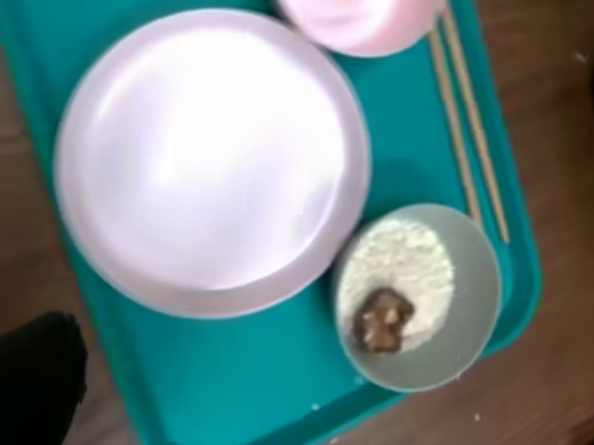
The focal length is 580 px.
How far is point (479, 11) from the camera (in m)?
0.45
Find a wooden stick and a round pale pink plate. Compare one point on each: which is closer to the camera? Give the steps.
Wooden stick: pixel (460, 57), depth ≈ 43.5 cm
Round pale pink plate: pixel (211, 165), depth ≈ 36.1 cm
Compare the depths: 36.1 < 43.5
Answer: round pale pink plate
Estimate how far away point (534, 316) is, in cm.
46.6
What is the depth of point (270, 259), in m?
0.37
